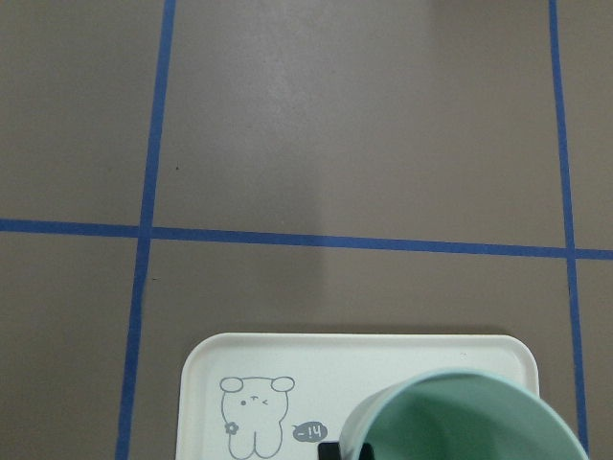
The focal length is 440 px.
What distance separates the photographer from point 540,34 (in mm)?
474

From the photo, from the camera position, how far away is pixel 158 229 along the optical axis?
1.209 ft

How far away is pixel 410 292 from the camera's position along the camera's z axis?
400 mm

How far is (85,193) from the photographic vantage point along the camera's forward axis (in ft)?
1.190

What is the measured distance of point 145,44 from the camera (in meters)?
0.393

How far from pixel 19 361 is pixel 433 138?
401mm

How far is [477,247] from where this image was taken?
16.51 inches

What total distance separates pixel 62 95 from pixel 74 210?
100 mm

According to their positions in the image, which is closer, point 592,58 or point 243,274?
point 243,274

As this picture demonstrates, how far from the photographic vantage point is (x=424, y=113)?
0.432 m

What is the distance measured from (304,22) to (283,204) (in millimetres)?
181

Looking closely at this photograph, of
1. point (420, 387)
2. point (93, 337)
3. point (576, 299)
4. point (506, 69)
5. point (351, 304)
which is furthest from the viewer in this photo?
point (506, 69)

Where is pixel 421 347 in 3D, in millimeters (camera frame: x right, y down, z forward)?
(101, 105, 389)

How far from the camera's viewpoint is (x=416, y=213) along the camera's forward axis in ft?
1.356

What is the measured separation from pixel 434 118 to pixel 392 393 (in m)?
0.313

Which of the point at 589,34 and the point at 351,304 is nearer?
the point at 351,304

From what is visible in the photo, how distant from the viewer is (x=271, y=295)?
37.7 centimetres

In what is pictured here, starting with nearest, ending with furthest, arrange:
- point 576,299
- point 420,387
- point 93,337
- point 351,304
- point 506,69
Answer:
point 420,387 → point 93,337 → point 351,304 → point 576,299 → point 506,69

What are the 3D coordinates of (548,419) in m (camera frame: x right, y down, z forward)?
(0.102, 0.081, 0.186)

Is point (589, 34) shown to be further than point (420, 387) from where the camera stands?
Yes

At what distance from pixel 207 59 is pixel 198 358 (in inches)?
10.30

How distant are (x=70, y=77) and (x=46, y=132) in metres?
0.053

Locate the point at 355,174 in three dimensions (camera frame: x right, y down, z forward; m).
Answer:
(0.045, -0.050, 0.409)
